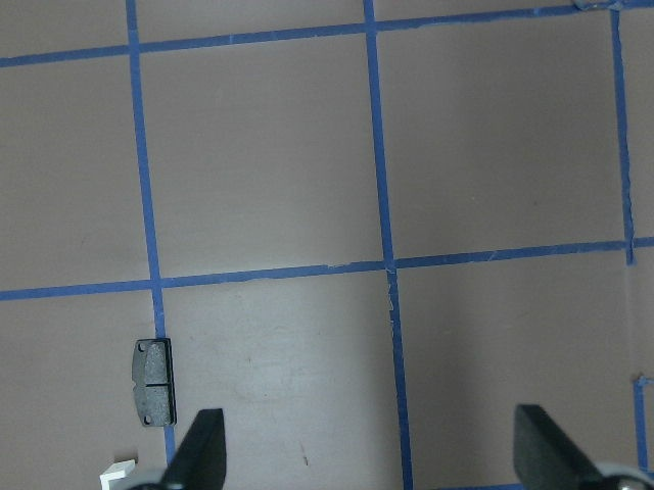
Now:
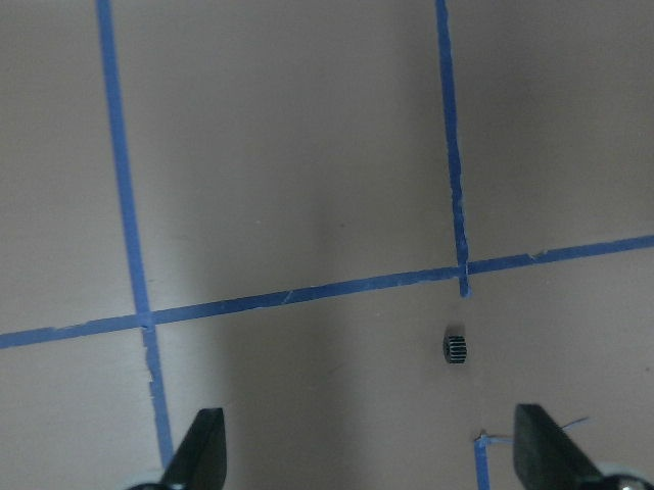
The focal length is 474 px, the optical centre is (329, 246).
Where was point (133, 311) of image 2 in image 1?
[381, 258]
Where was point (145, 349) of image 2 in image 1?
[389, 286]
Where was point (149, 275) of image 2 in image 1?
[395, 232]
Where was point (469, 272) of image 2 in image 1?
[634, 246]
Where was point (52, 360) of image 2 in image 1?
[324, 289]
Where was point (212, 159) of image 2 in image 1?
[444, 152]
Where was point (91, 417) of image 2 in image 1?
[347, 331]
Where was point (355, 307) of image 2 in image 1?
[543, 267]
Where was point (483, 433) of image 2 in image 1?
[642, 375]
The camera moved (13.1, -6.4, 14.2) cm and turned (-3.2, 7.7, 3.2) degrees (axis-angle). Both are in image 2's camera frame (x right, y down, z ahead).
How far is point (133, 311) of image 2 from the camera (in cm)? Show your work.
In image 1: (381, 258)
Lens distortion: small
Without the rotation = (381, 258) rotated by (3.2, -7.7, -3.2) degrees = (317, 230)
Disparity in x = 317 − 133 = 184 px
Pixels from centre = 317 − 329 = -12 px
Depth = (focal length × move right − pixels from centre × move ahead) / disparity = (474 × 13.1 − (-12) × 14.2) / 184 = (6209.4 − (-170.4)) / 184 = 6379.8 / 184 = 34.7 cm
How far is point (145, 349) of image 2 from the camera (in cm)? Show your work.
In image 1: (389, 286)
Lens distortion: small
Without the rotation = (389, 286) rotated by (3.2, -7.7, -3.2) degrees = (326, 258)
Disparity in x = 326 − 145 = 181 px
Pixels from centre = 326 − 329 = -3 px
Depth = (focal length × move right − pixels from centre × move ahead) / disparity = (474 × 13.1 − (-3) × 14.2) / 181 = (6209.4 − (-42.6)) / 181 = 6252 / 181 = 34.5 cm
